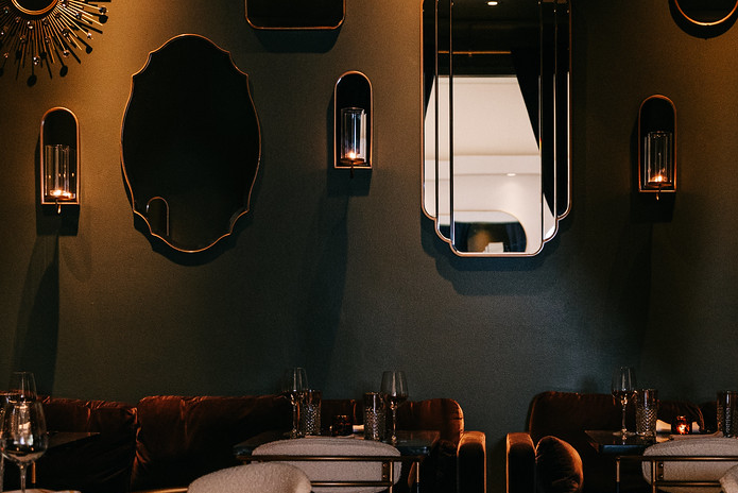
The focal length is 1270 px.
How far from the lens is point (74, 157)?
6452 millimetres

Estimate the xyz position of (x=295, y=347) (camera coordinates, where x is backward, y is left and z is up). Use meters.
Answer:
(-6.29, 0.36, -0.50)

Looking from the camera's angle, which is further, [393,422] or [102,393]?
[102,393]

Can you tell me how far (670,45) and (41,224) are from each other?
127 inches

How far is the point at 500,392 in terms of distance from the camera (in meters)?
6.16

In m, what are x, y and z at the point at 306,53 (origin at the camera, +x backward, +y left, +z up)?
(-6.40, 0.30, 0.94)

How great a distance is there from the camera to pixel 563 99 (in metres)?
6.21

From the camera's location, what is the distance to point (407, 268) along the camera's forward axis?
6262 millimetres

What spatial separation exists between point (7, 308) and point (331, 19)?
214 cm

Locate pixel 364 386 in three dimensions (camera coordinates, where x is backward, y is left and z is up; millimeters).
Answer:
(-6227, 20, -685)

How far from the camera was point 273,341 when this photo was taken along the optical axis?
20.7 ft

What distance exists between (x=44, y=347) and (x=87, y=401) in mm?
390

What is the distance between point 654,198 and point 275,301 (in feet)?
6.35

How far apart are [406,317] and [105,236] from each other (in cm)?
154

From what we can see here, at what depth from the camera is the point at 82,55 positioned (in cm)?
652

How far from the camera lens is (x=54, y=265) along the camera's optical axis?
647 cm

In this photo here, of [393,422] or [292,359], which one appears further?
[292,359]

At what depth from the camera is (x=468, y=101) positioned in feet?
20.7

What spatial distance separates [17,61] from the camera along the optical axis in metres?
6.55

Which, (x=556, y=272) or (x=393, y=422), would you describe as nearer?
(x=393, y=422)

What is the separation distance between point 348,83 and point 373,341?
49.8 inches
